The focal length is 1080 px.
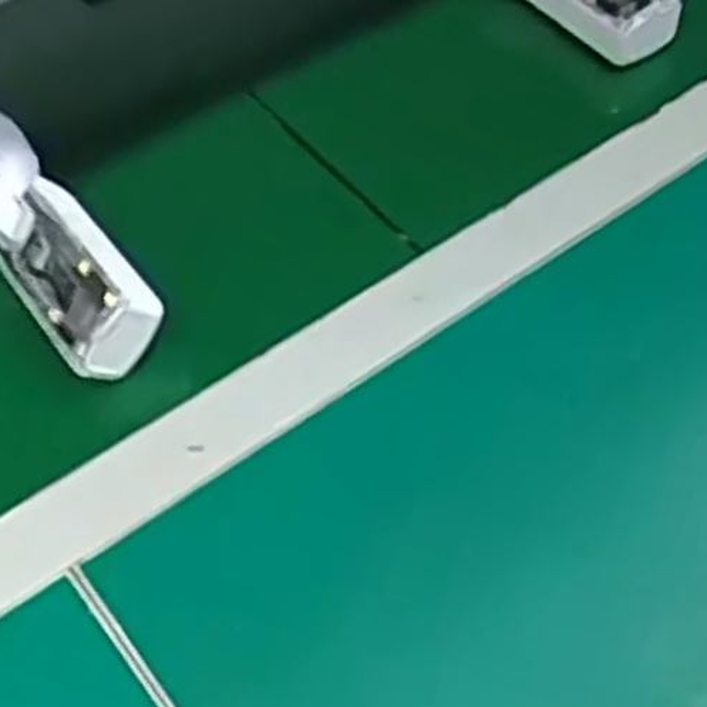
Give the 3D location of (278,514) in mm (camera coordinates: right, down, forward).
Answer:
(-31, 68, 455)

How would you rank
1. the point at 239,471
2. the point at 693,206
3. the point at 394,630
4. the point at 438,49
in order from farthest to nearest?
the point at 438,49
the point at 693,206
the point at 239,471
the point at 394,630

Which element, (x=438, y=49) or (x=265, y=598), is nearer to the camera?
(x=265, y=598)

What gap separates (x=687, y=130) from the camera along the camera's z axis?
1.890 ft

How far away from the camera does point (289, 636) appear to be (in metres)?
0.417

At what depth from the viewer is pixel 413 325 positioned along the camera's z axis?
506 mm

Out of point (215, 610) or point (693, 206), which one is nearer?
point (215, 610)

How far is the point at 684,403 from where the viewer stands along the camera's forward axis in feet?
1.584

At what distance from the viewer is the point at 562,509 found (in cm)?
46.1

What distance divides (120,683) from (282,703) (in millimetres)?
63

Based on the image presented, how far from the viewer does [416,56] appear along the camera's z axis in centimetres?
69.0

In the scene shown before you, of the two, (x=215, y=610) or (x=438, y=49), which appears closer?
(x=215, y=610)

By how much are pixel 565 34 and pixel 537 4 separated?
2.9 cm

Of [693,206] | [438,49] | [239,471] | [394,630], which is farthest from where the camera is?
[438,49]

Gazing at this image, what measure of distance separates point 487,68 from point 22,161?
29.6 cm

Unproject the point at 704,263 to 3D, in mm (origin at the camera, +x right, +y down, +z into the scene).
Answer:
(171, -43, 520)

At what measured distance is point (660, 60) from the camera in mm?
634

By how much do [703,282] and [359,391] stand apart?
0.175 meters

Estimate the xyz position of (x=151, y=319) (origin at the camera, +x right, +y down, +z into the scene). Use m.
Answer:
(-0.090, -0.015, 0.496)

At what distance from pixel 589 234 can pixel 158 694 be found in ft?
0.964

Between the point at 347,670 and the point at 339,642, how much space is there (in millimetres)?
13

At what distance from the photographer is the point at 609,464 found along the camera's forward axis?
47.2 cm

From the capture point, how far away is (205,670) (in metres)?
0.407
